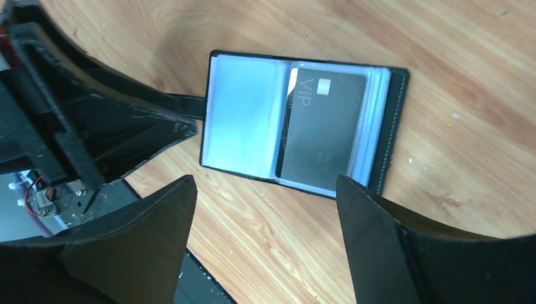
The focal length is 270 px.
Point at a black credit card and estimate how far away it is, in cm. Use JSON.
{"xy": [324, 99], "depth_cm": 19.7}
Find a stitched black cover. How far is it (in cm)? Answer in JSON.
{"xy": [399, 73], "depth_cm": 18.3}
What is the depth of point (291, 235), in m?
0.236
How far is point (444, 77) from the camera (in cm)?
17.8
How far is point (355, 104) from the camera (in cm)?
19.0
